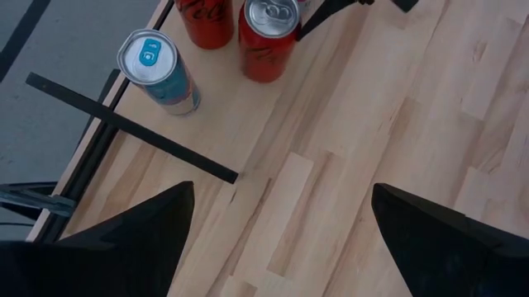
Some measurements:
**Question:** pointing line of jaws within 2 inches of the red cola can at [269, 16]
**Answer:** No

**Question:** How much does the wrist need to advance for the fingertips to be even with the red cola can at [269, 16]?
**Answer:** 7.3 inches

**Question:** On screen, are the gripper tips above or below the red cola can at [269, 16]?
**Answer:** Below

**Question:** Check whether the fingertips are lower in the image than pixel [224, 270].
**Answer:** No

